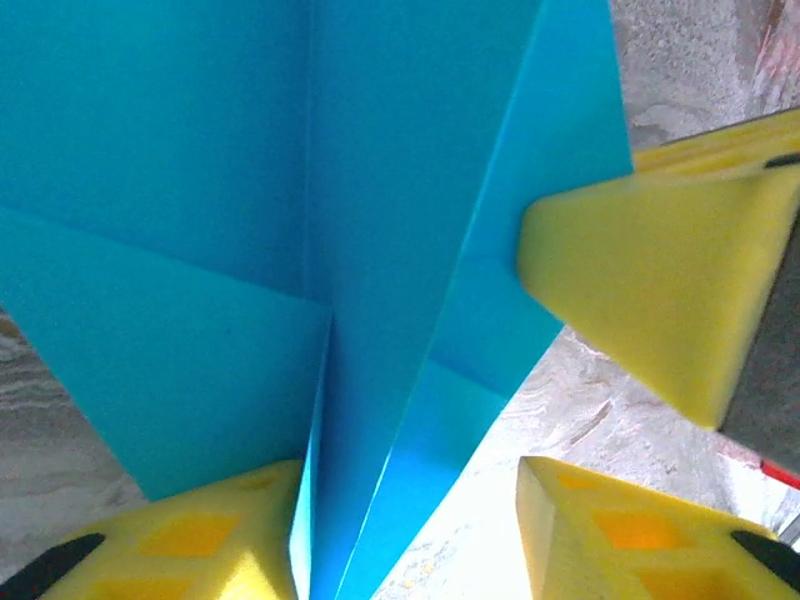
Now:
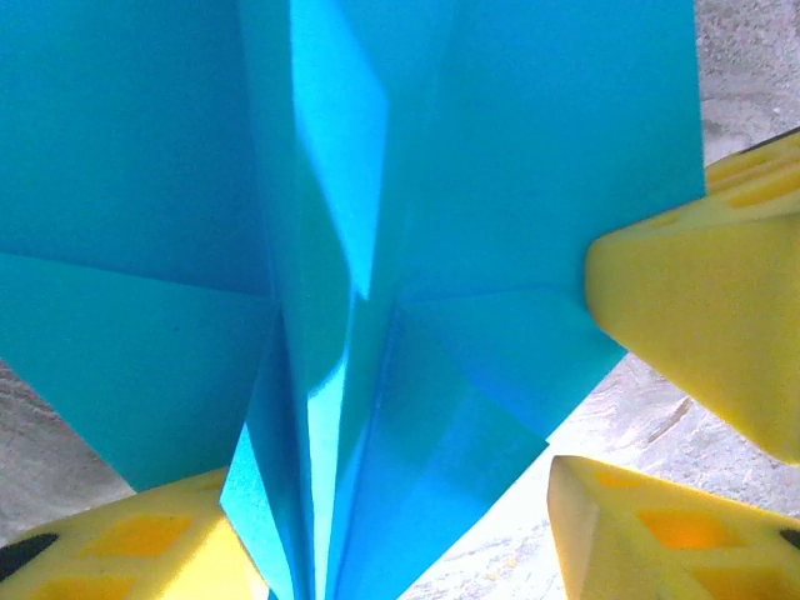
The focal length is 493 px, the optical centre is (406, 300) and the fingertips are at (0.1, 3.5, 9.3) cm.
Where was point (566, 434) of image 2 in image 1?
[499, 431]
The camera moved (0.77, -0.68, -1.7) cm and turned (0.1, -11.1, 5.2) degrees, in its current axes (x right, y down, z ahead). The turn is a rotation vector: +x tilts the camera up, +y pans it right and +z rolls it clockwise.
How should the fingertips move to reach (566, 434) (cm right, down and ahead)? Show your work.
In image 1: (499, 431)
Lens distortion: small
Without the rotation = (499, 431) rotated by (-0.1, 11.1, -5.2) degrees = (616, 426)
Disparity in x = 616 - 566 = 50 px
Pixels from centre = 616 - 406 = 210 px
Depth = (focal length * move right - pixels from centre * move ahead) / disparity = (493 * 0.77 - 210 * (-1.7)) / 50 = (379.61 - (-357)) / 50 = 736.61 / 50 = 14.7 cm
Right of the camera = (x - centre x) * depth / focal length = (566 - 406) * 14.7 / 493 = 4.8 cm
Down from the camera = (y - centre y) * depth / focal length = (434 - 300) * 14.7 / 493 = 4.0 cm
Offset = (right, down, depth) - fingertips = (4.8, 4.0, 14.7) - (0.1, 3.5, 9.3) = (4.7, 0.5, 5.4) cm
Is that point where the fingertips would close? no
